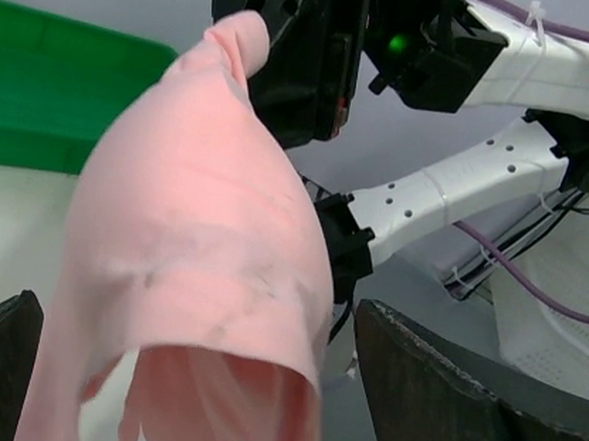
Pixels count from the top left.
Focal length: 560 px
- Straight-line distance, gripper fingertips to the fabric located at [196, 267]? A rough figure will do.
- 0.03 m
